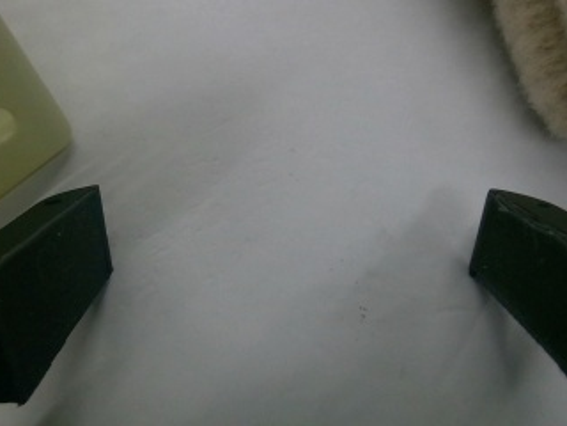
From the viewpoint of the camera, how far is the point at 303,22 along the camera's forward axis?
0.440 ft

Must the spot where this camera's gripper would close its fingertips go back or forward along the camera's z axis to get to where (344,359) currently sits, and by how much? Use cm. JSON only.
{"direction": "back", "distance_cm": 2.2}

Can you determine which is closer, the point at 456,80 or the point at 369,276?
the point at 369,276

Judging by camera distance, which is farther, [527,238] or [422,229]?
[422,229]

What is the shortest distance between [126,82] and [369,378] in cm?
10.9

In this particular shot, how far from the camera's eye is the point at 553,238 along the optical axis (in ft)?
0.217

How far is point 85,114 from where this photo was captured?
11.3cm

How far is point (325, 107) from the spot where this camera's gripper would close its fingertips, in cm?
3.6

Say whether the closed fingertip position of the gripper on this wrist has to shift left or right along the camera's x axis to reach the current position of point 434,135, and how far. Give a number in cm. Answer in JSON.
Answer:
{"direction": "right", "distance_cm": 4.1}

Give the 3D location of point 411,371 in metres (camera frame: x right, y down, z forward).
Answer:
(0.030, 0.037, 0.090)

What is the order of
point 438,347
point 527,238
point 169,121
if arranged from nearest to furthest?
point 527,238
point 438,347
point 169,121

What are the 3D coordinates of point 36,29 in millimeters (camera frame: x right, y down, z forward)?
(-84, -62, 125)

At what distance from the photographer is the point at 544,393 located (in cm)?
9.0

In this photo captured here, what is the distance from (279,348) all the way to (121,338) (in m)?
0.037

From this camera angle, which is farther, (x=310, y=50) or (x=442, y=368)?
(x=310, y=50)

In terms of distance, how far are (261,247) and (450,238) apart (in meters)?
0.051

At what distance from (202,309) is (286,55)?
8.5 cm

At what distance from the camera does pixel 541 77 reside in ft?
0.367

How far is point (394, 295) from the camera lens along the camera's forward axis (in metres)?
0.097

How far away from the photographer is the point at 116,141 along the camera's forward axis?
110 mm

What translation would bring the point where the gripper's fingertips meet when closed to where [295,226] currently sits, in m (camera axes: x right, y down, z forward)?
(-0.002, 0.001, -0.009)

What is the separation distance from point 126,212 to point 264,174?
39mm

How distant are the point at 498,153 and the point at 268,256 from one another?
0.076 meters

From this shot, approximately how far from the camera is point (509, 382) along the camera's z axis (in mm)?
90

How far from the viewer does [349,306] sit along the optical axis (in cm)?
9.5

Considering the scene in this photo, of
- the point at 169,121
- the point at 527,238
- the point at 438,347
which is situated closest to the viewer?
the point at 527,238

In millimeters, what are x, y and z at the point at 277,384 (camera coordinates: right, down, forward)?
(-1, 39, 87)
